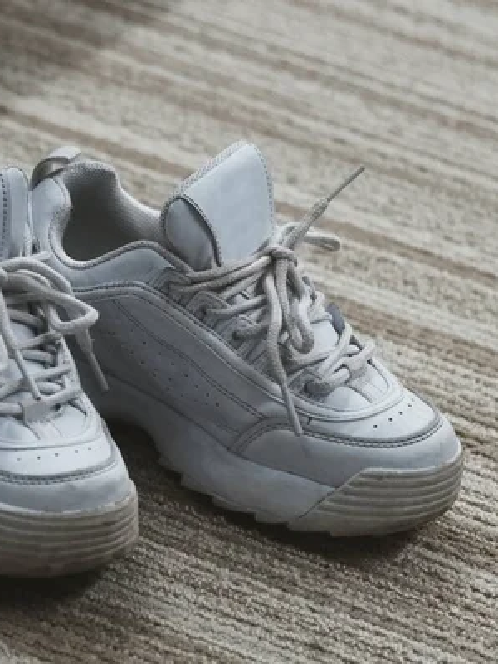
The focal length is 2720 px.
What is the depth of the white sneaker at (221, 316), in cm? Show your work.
Edges: (69, 147), (289, 527)
Real size across the view ≈ 21.7 cm
Apparent size = √((289 − 69)² + (527 − 147)²) = 439 px
Depth = focal length × real size / apparent size = 2720 × 21.7 / 439 = 134.5 cm
